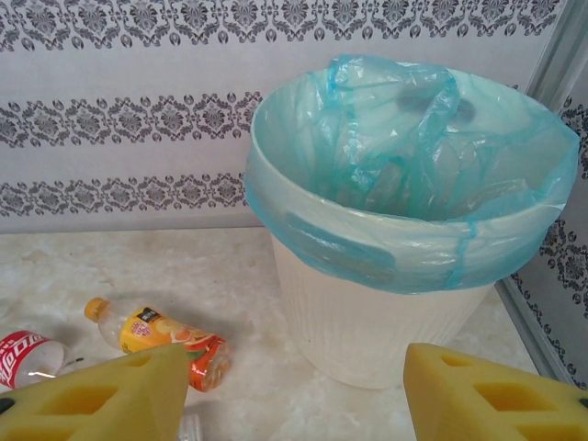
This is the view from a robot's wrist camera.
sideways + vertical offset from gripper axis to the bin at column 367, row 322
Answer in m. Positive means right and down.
[0.063, 0.138]
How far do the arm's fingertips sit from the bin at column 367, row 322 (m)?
0.231
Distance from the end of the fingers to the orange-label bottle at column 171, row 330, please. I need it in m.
0.382
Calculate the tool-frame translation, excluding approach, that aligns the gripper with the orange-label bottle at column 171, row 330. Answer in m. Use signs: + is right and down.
[-0.147, 0.231]
